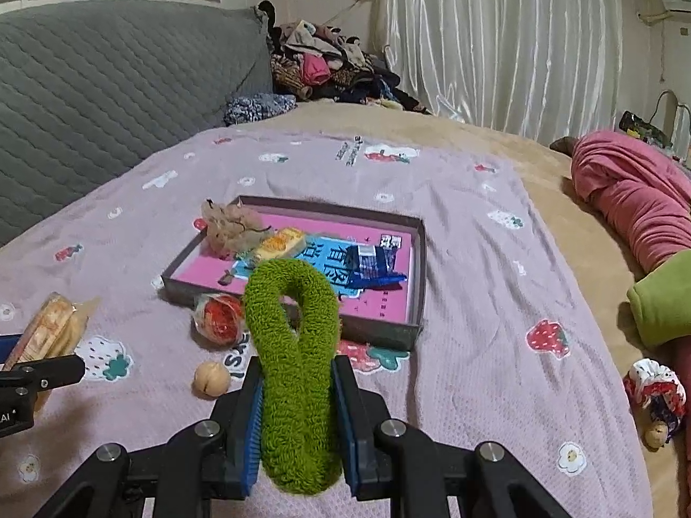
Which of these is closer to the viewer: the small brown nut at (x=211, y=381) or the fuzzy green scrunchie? The fuzzy green scrunchie
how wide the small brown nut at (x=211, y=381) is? 3.3 centimetres
